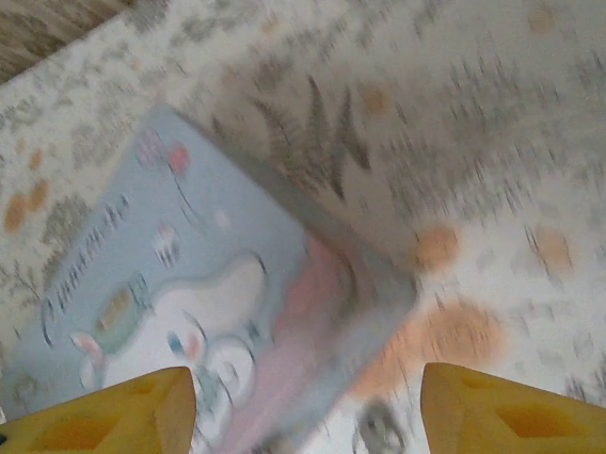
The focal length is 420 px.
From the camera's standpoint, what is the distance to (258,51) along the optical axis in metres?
0.26

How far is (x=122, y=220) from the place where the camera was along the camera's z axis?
17.9 cm

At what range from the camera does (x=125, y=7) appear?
1.199ft

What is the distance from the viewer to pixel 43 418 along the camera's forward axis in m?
0.07

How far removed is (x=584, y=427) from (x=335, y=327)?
6.7 centimetres

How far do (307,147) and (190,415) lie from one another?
163 mm

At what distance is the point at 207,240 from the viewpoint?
0.498 ft

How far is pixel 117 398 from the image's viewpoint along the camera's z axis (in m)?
0.07

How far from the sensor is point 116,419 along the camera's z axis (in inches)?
2.76

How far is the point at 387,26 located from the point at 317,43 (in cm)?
4.2

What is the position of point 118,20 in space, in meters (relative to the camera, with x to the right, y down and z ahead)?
(-0.157, -0.177, 0.353)

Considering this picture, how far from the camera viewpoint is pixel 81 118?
1.171 feet

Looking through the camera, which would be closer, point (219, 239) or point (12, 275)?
point (219, 239)

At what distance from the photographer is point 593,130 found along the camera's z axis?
16.0 centimetres

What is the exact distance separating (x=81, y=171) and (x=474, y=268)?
312mm

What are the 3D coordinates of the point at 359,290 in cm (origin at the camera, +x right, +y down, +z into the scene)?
(1.7, 1.9, 12.4)

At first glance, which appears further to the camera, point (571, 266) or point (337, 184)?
point (337, 184)

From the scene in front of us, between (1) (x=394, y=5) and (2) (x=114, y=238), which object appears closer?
(2) (x=114, y=238)

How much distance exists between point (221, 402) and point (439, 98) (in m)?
0.16

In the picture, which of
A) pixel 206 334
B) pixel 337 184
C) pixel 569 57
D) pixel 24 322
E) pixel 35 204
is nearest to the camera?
pixel 206 334

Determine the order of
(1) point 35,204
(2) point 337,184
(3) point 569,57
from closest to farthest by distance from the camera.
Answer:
1. (3) point 569,57
2. (2) point 337,184
3. (1) point 35,204

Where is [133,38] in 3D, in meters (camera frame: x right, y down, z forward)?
(-0.137, -0.153, 0.336)
